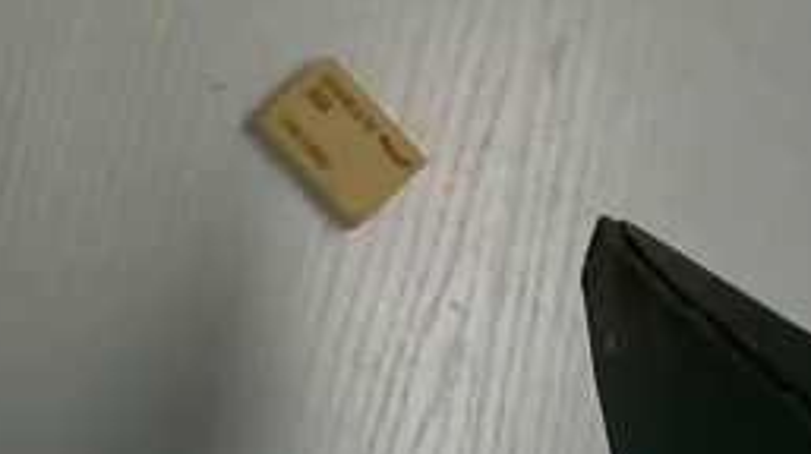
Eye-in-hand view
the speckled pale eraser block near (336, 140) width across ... 0.023 meters.
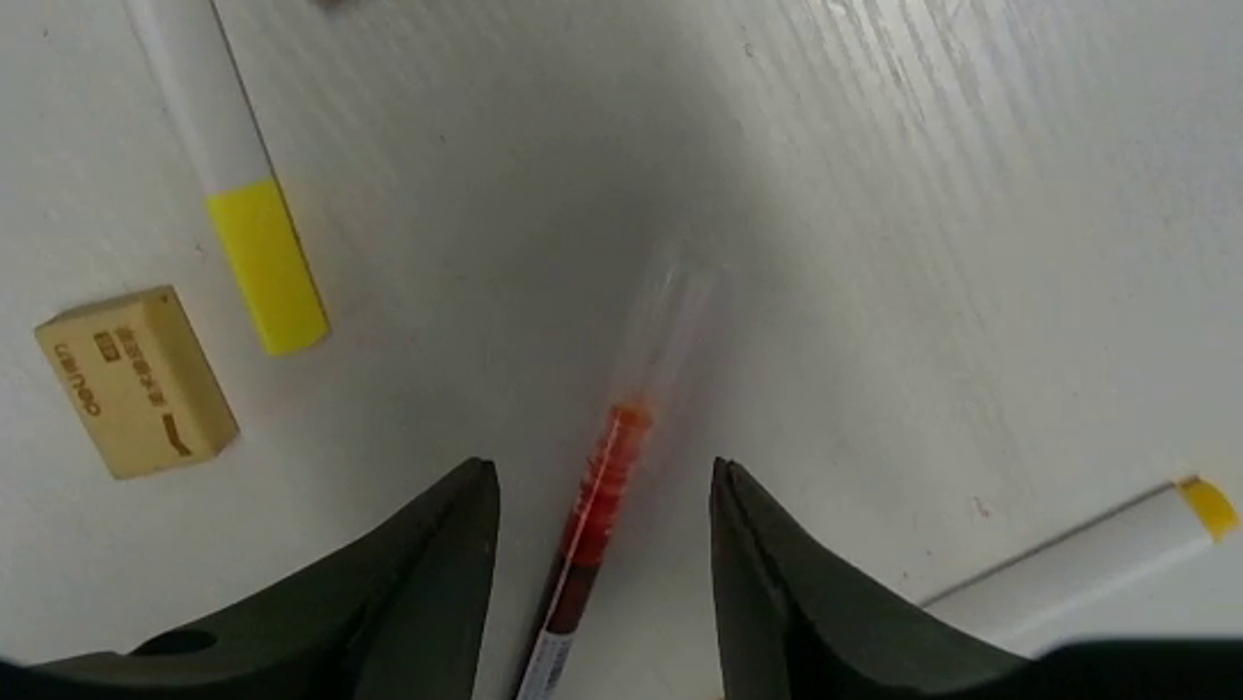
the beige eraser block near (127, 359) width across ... 0.025 meters.
